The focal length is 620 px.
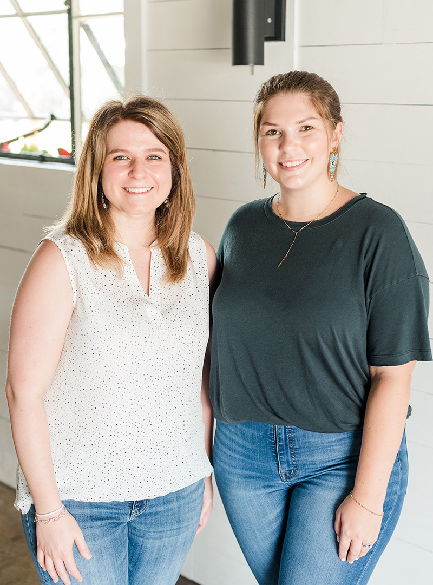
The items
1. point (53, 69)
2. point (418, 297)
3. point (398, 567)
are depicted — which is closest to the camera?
point (418, 297)

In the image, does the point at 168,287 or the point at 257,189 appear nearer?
the point at 168,287

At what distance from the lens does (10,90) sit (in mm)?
3125

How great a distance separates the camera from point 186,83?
2.20 meters

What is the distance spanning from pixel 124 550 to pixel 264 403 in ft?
1.56

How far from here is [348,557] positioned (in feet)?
4.55

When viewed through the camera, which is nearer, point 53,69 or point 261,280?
point 261,280

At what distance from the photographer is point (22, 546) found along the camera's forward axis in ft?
9.58

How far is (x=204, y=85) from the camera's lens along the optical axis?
2.15m

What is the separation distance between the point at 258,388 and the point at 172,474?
0.29 metres

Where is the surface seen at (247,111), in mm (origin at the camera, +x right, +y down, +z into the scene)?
(103, -601, 2053)

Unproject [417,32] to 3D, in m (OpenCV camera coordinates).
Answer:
(0.54, -0.70, 1.66)

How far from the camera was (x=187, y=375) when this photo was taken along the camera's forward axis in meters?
1.49

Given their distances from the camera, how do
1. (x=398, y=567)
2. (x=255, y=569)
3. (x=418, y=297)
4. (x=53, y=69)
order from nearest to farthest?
(x=418, y=297) → (x=255, y=569) → (x=398, y=567) → (x=53, y=69)

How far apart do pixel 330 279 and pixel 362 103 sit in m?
0.67

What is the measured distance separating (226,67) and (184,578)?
2115 mm

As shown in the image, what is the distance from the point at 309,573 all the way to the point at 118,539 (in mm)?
443

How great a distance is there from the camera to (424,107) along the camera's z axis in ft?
5.52

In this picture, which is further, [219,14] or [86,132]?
[219,14]

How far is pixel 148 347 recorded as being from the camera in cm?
141

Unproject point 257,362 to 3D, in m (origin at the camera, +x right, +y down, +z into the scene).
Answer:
(0.10, 0.17, 1.50)

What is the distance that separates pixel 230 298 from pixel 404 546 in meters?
1.08

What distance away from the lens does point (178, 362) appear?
147cm
